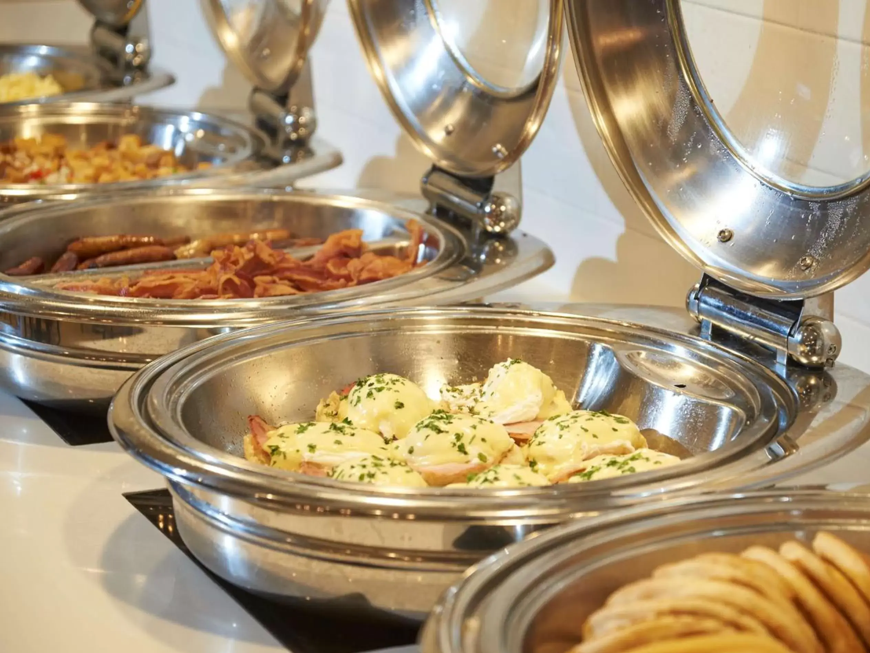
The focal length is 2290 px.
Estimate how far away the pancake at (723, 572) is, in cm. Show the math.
Endpoints: (654, 569), (793, 596)
Real size: about 6.9 cm
Size in the image = sqrt((793 - 654)^2 + (596 - 569)^2) = 142 px
Distance from the camera = focal length * real size / size in the image = 2290 * 6.9 / 142 = 111.3 cm
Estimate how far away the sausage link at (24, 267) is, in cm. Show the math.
Endpoints: (7, 272), (44, 263)
Real size: about 3.1 cm
Size in the image = sqrt((44 - 7)^2 + (272 - 263)^2) = 38 px
Distance from the camera = focal length * real size / size in the image = 2290 * 3.1 / 38 = 186.8 cm
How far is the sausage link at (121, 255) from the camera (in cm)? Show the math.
Endpoints: (79, 263), (174, 254)
Real size: about 7.9 cm
Size in the image = sqrt((174 - 79)^2 + (263 - 254)^2) = 95 px
Distance from the camera = focal length * real size / size in the image = 2290 * 7.9 / 95 = 190.4 cm
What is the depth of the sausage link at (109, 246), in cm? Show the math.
Endpoints: (66, 250), (163, 243)
Real size: about 8.1 cm
Size in the image = sqrt((163 - 66)^2 + (250 - 243)^2) = 97 px
Distance from the camera = focal length * real size / size in the image = 2290 * 8.1 / 97 = 191.2 cm
